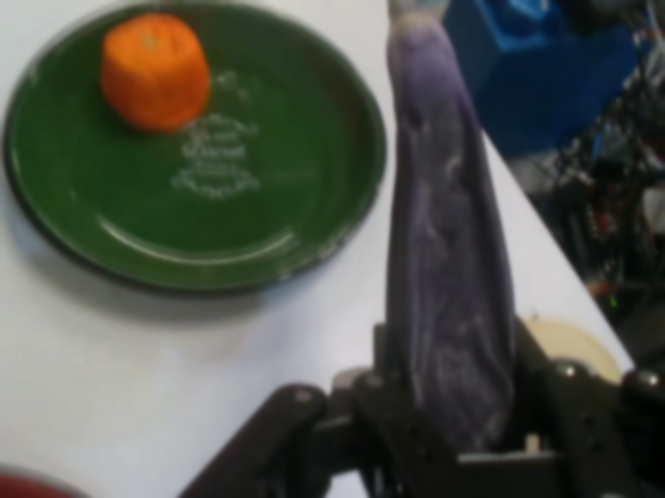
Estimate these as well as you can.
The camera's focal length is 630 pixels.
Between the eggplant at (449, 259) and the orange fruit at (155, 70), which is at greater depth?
The orange fruit is further away.
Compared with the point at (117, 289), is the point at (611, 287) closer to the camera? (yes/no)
no
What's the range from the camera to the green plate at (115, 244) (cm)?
35.9 cm.
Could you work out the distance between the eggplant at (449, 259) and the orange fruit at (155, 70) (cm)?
I'd say 26.5 cm.
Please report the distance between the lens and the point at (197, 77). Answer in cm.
38.7 cm from the camera.
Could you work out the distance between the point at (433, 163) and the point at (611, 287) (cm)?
About 63.4 cm apart.
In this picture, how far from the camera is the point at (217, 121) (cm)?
Approximately 41.7 cm.
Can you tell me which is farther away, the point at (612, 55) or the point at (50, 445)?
Farther: the point at (612, 55)
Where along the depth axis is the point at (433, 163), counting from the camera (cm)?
Roughly 17.3 cm from the viewpoint.
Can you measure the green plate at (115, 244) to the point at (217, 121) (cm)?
It's about 11.0 cm.
